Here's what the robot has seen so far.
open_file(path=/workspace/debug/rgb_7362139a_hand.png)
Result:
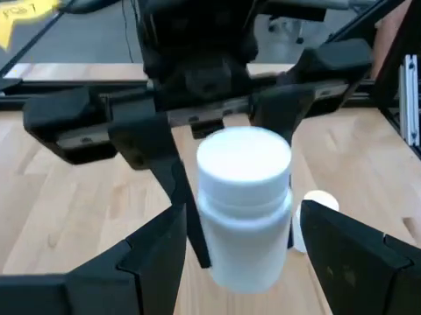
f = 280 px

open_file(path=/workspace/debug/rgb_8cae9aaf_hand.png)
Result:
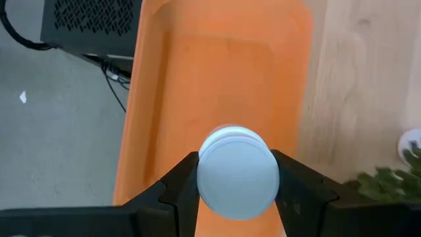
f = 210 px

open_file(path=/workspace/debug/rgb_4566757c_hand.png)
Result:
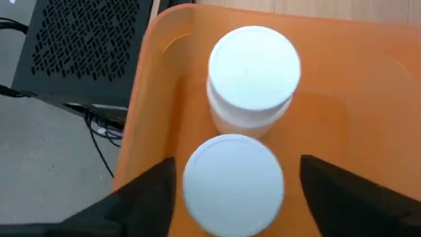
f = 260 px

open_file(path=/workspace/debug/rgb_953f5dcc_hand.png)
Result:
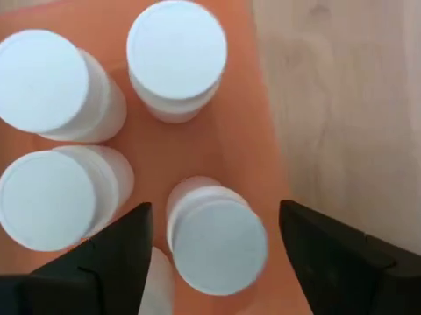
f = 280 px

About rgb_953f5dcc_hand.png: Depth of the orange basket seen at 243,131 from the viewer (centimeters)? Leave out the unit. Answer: 17.4
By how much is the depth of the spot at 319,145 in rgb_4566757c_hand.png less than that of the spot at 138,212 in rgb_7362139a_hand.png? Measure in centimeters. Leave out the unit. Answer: 19.8
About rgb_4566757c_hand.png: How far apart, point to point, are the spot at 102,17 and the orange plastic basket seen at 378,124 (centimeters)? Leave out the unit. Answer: 50.9
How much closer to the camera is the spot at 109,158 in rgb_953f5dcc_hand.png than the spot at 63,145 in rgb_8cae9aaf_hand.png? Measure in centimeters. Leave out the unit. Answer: 91.4
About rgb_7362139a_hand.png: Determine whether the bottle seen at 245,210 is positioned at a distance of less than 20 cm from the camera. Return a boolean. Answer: True
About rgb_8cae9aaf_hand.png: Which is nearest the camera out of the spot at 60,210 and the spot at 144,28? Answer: spot at 60,210
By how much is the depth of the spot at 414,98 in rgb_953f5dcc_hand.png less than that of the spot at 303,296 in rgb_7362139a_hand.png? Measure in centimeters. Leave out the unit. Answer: 9.8
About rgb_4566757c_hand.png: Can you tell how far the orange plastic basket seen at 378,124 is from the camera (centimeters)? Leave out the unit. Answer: 15.6
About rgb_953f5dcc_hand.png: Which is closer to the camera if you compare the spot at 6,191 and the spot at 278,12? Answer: spot at 6,191
